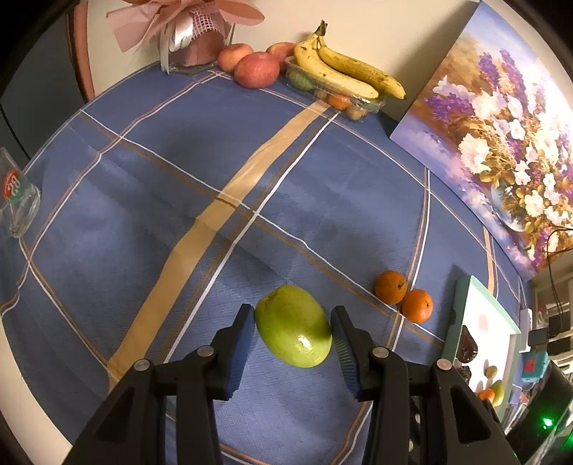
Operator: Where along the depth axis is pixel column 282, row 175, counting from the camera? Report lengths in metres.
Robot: 0.237 metres.
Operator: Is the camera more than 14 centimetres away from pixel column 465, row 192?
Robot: Yes.
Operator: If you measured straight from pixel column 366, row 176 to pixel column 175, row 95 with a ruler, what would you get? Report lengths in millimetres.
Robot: 327 millimetres.
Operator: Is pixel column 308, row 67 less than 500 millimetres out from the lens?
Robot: Yes.
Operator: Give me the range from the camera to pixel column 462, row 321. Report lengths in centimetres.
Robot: 20.7 centimetres.
